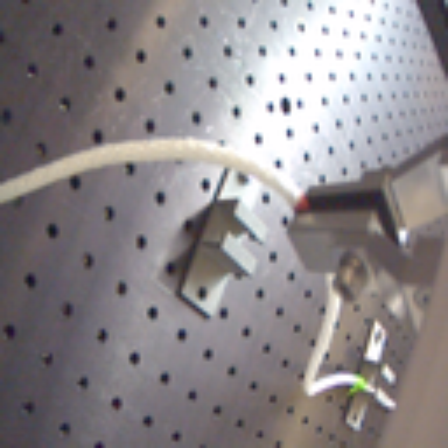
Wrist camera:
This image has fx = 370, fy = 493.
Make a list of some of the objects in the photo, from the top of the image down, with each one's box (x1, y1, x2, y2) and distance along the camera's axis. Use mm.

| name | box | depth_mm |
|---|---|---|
| gray metal bracket | [182, 172, 266, 318] | 235 |
| gray metal bracket | [346, 322, 388, 430] | 362 |

